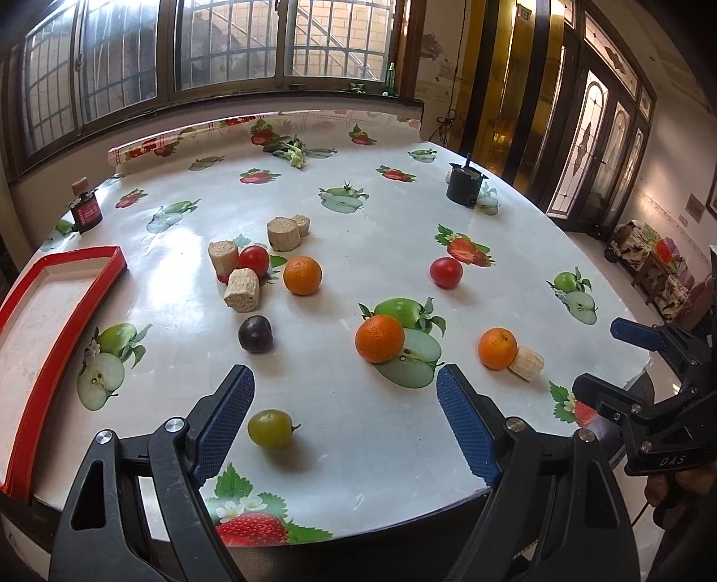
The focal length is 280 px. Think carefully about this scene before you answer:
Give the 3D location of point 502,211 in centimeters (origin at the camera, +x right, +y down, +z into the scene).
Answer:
(28.0, -14.7, 41.7)

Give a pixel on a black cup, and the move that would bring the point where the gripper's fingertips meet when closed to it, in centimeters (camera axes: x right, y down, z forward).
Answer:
(465, 184), offset (20.6, -22.1, 28.2)

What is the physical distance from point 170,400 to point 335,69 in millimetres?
1715

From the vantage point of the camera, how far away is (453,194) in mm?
439

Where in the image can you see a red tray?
[41, 314]

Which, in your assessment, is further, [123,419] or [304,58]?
[304,58]

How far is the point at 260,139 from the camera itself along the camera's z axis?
0.61 m

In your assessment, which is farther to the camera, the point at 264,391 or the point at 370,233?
the point at 370,233

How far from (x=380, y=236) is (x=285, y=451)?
26.4 centimetres

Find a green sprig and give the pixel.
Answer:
[297, 159]

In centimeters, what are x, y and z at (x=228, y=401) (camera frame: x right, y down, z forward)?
(-4.0, 3.7, 8.5)

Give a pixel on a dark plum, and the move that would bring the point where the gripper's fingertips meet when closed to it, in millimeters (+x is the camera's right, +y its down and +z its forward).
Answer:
[254,334], offset (-65, -6, 61)

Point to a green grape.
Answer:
(270, 429)

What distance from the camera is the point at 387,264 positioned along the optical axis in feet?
0.96

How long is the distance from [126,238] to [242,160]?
32.8 cm

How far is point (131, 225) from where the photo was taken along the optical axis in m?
0.33

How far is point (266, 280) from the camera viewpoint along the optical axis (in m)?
0.26

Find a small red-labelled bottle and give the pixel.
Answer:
[85, 206]

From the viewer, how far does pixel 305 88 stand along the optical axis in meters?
1.10

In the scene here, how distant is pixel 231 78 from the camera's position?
109.2cm

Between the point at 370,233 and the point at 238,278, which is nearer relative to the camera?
the point at 238,278

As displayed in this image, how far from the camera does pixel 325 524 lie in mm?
117

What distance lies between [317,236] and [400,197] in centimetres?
18.3
